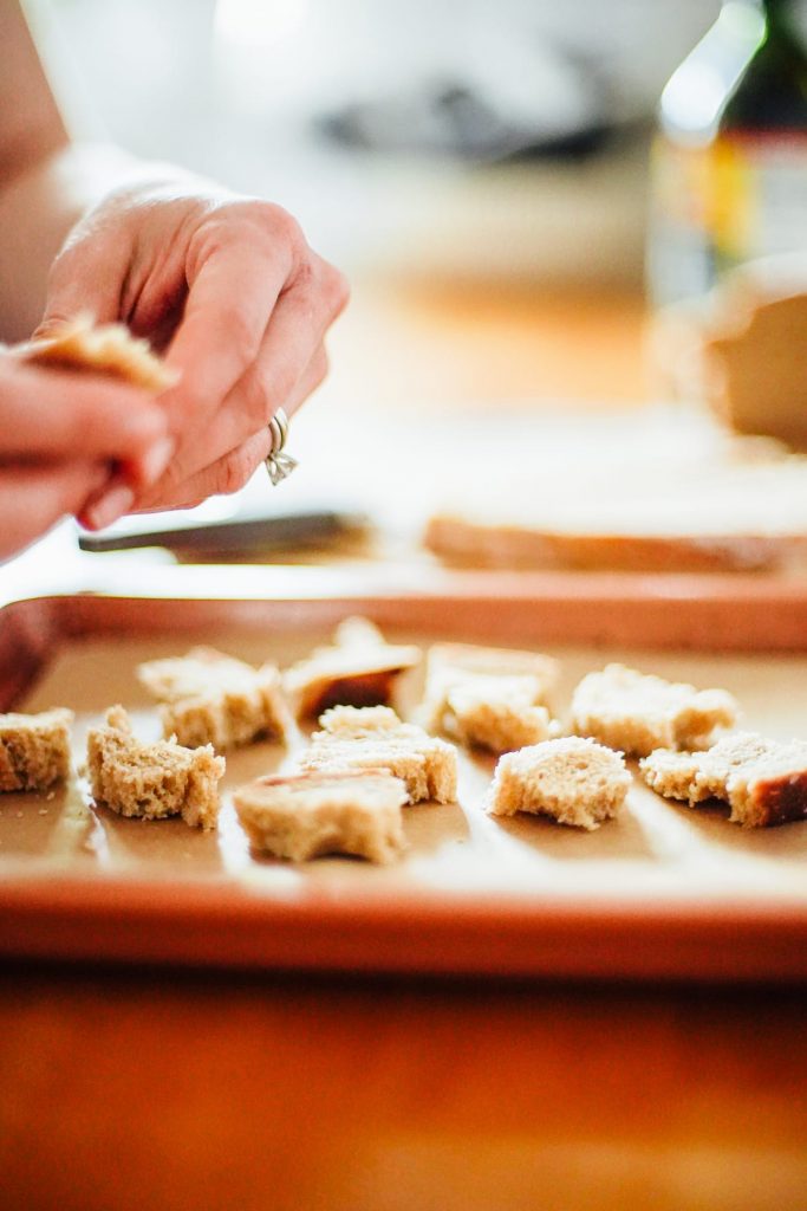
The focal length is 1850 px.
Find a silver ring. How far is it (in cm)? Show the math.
Location: (275, 451)
Edge pixels: (274, 487), (280, 408)
Size in pixels = √((280 - 274)² + (487 - 408)²) = 79 px
Physical size ≈ 2.1 cm
Depth = focal length × physical size / size in pixels = 1850 × 2.1 / 79 = 49.2 cm
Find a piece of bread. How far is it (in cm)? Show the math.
Location: (324, 814)
Edge pixels: (238, 813), (401, 816)
Size in pixels = √((401 - 238)² + (816 - 813)²) = 163 px
Physical size ≈ 3.7 cm
Depth = focal length × physical size / size in pixels = 1850 × 3.7 / 163 = 42.0 cm
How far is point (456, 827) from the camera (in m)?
0.446
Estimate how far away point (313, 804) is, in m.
0.419
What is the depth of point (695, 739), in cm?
49.2
